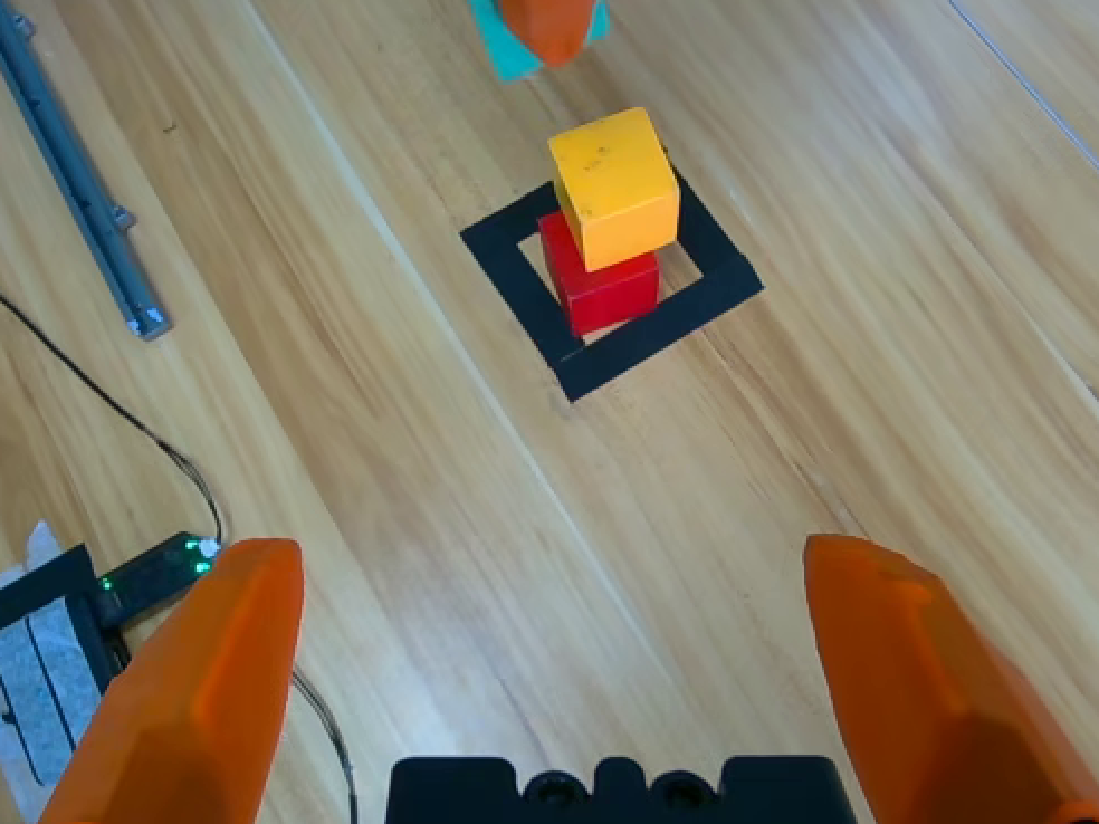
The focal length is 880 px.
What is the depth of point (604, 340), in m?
0.40
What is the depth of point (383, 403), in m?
0.41
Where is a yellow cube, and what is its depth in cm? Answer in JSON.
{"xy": [617, 186], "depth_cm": 32.6}
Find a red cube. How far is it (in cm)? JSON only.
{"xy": [606, 298], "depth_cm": 37.3}
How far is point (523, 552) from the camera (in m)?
0.39
